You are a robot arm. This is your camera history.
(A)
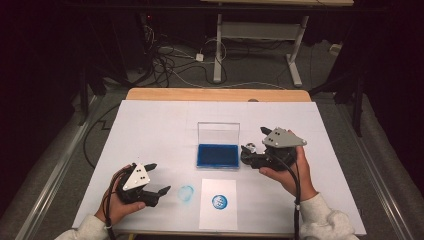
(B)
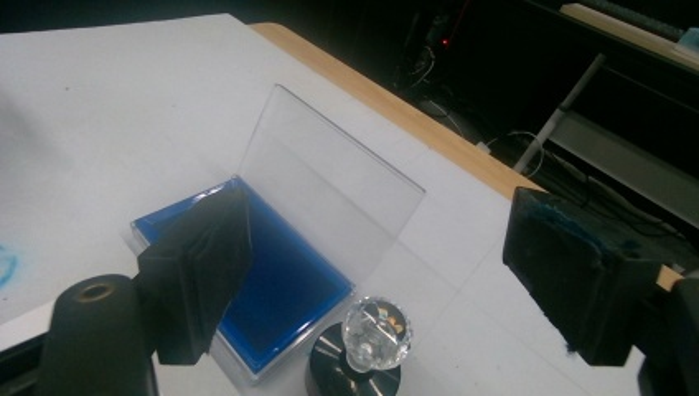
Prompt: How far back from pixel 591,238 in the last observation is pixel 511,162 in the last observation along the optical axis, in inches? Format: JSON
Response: {"estimate_in": 68.2}

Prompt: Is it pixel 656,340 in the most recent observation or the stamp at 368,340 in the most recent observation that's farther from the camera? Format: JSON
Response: {"estimate": "stamp at 368,340 in the most recent observation"}

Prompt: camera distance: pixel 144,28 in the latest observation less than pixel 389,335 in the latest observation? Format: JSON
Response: {"estimate": false}

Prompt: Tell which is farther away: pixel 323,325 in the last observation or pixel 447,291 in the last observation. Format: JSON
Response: {"estimate": "pixel 447,291 in the last observation"}

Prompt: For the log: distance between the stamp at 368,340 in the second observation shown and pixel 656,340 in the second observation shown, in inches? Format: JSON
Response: {"estimate_in": 4.7}

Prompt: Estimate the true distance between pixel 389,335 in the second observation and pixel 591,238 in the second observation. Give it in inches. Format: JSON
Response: {"estimate_in": 4.6}

